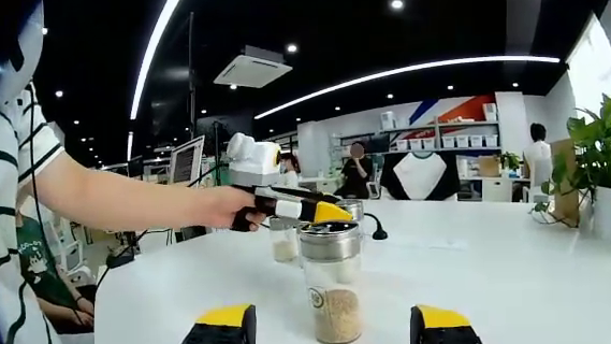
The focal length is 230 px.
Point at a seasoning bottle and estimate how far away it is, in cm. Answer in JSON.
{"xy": [329, 244], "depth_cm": 18.0}
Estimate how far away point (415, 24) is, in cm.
220.5
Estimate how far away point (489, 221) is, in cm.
56.4
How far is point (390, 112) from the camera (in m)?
5.053
